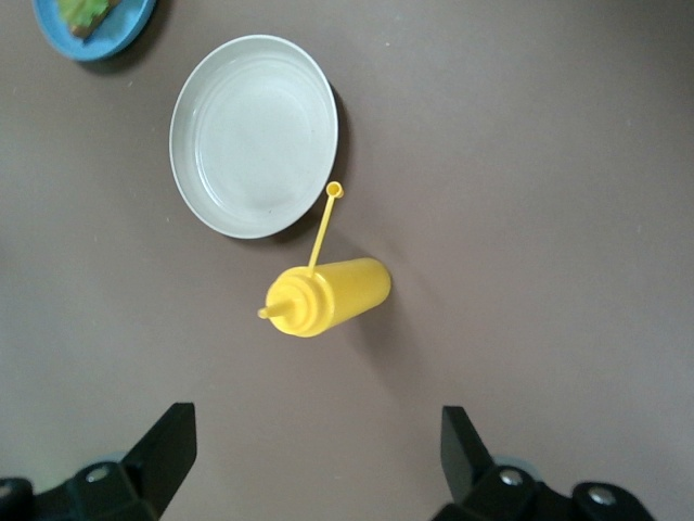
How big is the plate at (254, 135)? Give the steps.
Real size ~ 19.7 cm
Edges: (253, 35), (253, 237)
Size in the image = 237 - 35 = 202 px
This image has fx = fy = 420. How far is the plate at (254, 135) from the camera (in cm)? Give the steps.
Depth = focal length * real size / size in the image = 420 * 19.7 / 202 = 41.0 cm
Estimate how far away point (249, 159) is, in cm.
43.8
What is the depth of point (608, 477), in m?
0.337
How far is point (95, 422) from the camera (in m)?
0.554
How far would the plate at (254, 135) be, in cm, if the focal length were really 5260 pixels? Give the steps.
Depth = focal length * real size / size in the image = 5260 * 19.7 / 202 = 513.0 cm
